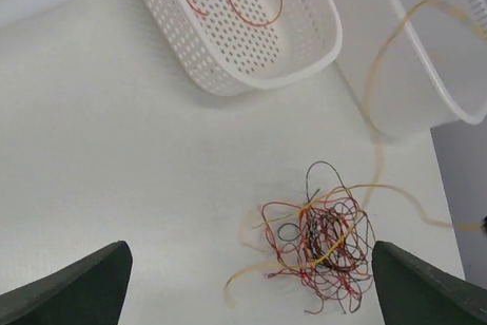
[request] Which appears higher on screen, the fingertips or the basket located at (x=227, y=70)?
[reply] the basket located at (x=227, y=70)
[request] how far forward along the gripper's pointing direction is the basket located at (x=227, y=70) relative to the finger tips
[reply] 30.0 centimeters
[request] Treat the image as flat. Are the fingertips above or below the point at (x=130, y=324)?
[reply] above
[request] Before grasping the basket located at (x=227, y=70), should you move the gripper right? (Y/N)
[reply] N
